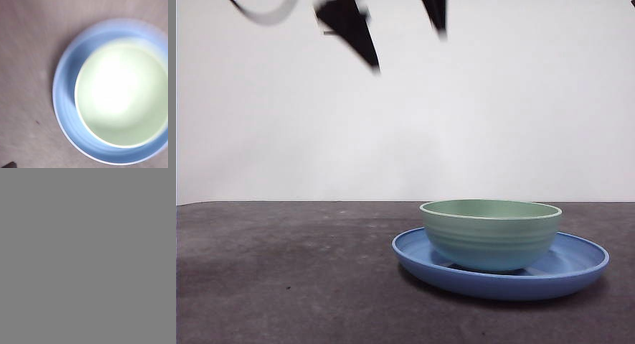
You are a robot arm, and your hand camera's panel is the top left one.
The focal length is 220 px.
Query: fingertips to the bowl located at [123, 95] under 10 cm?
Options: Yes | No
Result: No
